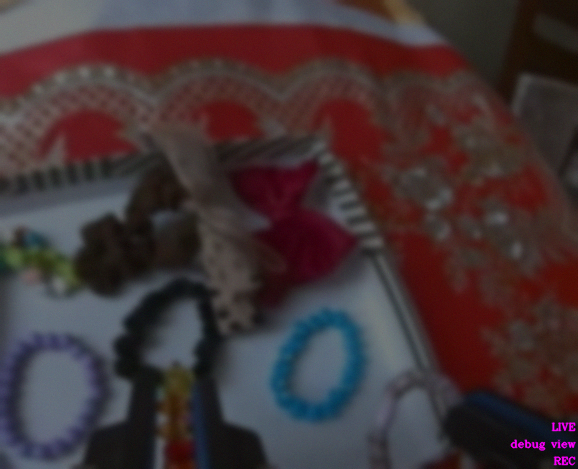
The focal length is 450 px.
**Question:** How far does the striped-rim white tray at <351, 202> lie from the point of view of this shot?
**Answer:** Approximately 29.9 cm

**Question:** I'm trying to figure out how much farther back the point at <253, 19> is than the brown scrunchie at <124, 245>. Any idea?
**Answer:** Approximately 12.7 cm

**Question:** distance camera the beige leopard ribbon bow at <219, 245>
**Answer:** Approximately 24.5 cm

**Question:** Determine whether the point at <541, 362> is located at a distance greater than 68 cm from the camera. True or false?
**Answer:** False

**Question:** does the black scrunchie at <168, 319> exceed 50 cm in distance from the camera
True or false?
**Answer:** False

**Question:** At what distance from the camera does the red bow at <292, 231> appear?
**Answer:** Approximately 28.4 cm

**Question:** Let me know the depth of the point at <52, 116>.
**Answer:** Approximately 29.5 cm

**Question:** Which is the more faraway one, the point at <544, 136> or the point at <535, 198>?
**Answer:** The point at <544, 136>

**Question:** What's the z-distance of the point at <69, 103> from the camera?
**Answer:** Approximately 30.1 cm

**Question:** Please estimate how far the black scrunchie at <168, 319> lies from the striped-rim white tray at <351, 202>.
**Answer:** Approximately 14.0 cm

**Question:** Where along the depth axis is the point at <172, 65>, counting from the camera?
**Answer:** Approximately 34.0 cm

